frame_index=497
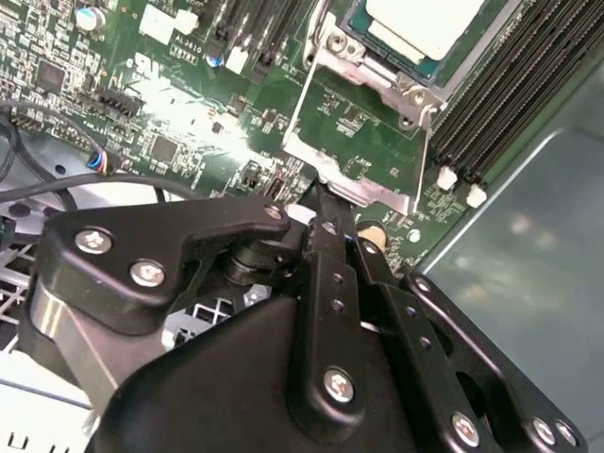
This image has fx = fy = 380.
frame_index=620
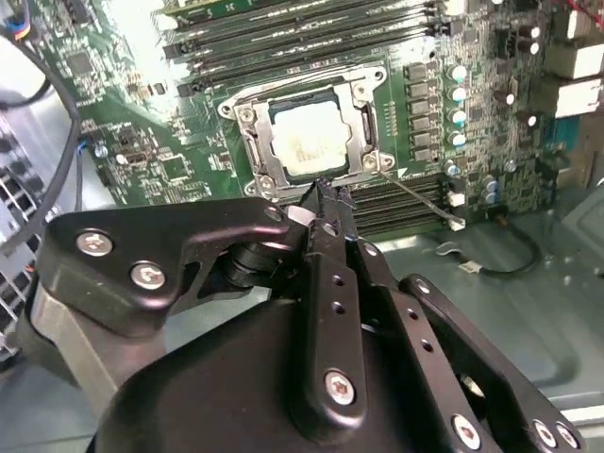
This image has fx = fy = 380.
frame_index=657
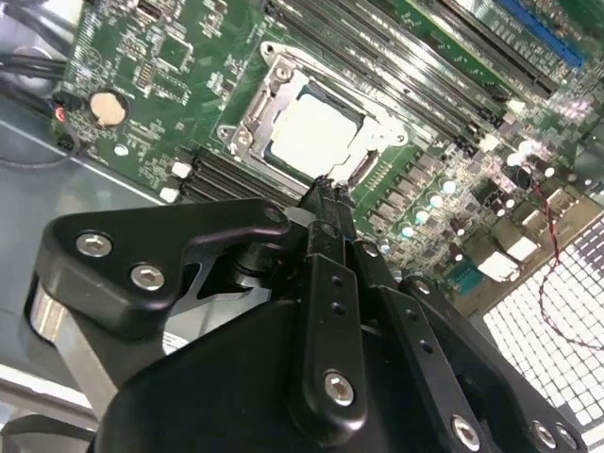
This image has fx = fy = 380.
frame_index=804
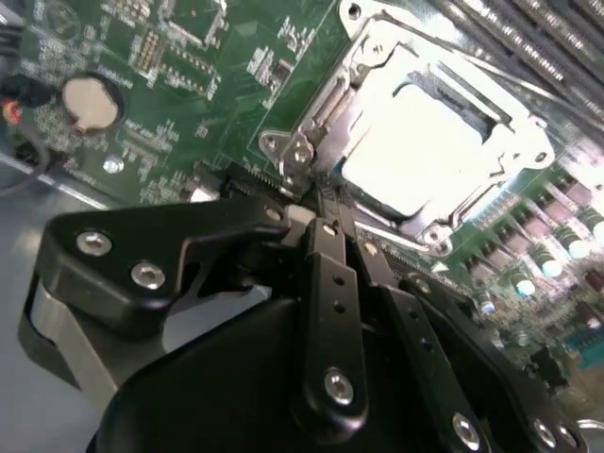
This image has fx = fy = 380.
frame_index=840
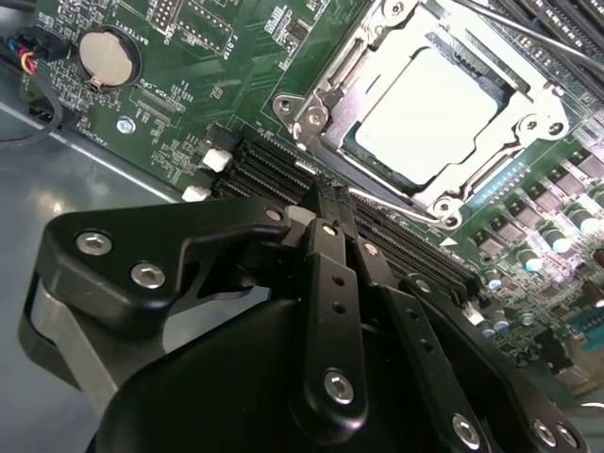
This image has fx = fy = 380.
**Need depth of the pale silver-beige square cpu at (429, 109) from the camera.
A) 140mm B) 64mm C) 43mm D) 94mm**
A) 140mm

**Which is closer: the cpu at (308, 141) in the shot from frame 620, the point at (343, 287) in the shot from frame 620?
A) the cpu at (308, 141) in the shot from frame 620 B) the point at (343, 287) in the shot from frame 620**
B) the point at (343, 287) in the shot from frame 620

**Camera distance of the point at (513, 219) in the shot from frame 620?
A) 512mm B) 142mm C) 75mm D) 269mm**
D) 269mm

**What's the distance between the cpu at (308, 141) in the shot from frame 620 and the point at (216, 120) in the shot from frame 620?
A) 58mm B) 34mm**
A) 58mm

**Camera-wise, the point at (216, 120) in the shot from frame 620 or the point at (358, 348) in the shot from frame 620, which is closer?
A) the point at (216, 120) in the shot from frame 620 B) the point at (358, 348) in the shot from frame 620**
B) the point at (358, 348) in the shot from frame 620

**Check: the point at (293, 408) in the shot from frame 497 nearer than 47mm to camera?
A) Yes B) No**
B) No

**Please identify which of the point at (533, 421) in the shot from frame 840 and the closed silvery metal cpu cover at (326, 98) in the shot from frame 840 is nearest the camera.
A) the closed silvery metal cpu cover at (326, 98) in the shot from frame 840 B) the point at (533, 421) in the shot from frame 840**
B) the point at (533, 421) in the shot from frame 840

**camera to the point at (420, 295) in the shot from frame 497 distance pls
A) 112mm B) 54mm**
A) 112mm

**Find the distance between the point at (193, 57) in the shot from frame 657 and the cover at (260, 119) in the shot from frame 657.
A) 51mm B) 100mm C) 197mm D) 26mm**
A) 51mm

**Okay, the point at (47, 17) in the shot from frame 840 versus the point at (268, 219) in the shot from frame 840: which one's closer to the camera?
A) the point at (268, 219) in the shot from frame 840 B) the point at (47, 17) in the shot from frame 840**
A) the point at (268, 219) in the shot from frame 840

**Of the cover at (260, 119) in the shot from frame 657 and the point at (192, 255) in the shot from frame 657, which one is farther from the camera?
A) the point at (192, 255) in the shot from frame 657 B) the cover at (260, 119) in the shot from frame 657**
B) the cover at (260, 119) in the shot from frame 657

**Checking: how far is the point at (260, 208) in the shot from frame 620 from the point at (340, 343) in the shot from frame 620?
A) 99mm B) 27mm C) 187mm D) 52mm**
D) 52mm

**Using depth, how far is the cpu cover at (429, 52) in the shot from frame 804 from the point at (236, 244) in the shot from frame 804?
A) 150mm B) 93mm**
B) 93mm

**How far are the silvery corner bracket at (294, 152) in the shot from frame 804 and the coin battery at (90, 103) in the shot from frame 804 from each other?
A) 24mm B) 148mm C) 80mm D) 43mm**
C) 80mm

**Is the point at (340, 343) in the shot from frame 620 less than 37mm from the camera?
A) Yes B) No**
B) No

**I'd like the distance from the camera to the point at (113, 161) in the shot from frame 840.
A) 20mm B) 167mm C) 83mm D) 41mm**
B) 167mm

